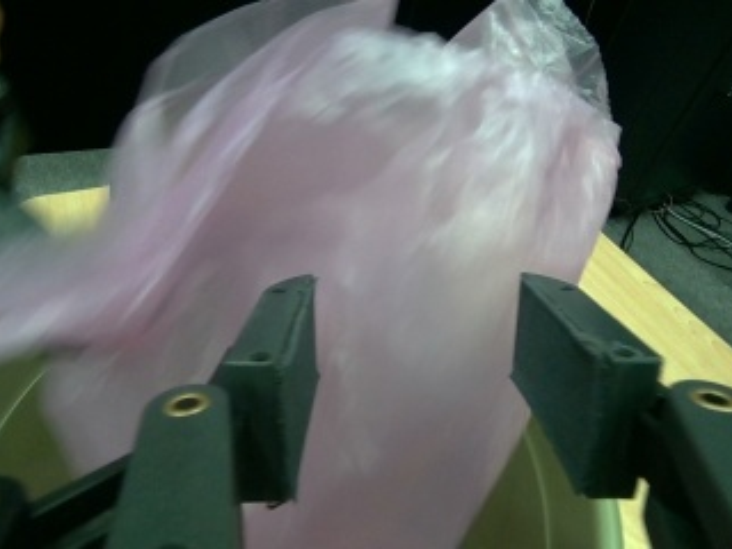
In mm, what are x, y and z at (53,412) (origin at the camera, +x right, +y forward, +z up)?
(-117, 186, -52)

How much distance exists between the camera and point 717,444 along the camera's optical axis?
2.24 inches

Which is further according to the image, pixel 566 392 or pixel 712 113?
pixel 712 113

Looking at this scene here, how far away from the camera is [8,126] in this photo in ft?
0.446

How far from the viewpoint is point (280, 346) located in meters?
0.079

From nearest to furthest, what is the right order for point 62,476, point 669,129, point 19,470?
point 19,470 → point 62,476 → point 669,129

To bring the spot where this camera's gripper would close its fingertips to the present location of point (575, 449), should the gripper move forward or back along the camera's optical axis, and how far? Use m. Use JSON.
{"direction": "back", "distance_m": 0.033}

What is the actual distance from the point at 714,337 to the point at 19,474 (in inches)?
23.01

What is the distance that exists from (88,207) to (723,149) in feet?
6.616

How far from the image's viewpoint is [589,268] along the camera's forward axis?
551 millimetres

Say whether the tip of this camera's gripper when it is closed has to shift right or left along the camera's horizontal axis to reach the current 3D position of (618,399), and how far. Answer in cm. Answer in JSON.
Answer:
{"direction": "right", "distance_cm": 2.6}

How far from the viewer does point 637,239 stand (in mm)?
1737

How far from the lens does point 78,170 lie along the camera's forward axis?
1544 millimetres

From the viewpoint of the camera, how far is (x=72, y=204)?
1.624ft

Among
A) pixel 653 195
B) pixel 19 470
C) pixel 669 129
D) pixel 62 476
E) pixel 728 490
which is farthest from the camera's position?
pixel 653 195

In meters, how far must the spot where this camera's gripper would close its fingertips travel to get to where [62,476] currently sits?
0.177

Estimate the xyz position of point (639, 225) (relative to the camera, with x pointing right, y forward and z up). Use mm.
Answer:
(1001, 1799, 180)

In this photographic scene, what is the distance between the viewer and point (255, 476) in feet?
0.257

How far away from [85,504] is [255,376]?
0.026m

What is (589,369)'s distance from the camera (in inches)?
2.91

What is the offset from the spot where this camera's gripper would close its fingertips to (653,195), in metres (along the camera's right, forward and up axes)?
(0.998, 1.611, 0.284)

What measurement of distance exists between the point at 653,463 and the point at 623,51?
65.30 inches

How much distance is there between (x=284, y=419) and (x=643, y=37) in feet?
5.451

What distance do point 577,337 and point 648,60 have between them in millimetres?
1638

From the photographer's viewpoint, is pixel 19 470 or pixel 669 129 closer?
pixel 19 470

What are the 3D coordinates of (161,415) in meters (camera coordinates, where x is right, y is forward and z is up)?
(-0.027, 0.065, -0.018)

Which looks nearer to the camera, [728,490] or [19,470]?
[728,490]
